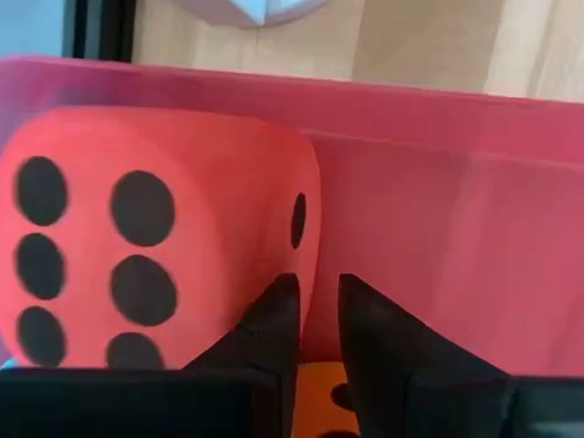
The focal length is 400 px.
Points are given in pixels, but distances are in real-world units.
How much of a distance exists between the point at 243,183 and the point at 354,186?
6.8 centimetres

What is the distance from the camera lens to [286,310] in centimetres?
8.1

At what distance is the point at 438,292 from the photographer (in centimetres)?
14.7

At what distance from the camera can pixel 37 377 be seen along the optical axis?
35mm

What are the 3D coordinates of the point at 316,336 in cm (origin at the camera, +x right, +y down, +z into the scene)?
(1.0, 4.8, 16.2)

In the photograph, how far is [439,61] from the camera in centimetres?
13.7

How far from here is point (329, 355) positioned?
0.527 ft

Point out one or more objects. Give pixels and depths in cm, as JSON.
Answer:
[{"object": "red die", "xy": [128, 263], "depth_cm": 8.6}, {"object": "orange die", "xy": [313, 388], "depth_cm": 13.4}]

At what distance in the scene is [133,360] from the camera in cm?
9.0

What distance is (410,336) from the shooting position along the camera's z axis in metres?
0.07

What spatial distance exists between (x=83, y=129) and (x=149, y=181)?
0.02 m

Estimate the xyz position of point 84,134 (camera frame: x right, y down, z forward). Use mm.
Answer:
(-46, -19, 85)

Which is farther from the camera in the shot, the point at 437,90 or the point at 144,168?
the point at 437,90

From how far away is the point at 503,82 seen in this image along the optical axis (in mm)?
133

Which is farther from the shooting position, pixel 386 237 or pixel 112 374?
pixel 386 237

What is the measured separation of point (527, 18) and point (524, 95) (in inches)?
0.94

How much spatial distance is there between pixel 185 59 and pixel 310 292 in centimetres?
10.7

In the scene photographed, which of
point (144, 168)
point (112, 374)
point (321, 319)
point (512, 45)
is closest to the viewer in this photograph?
point (112, 374)
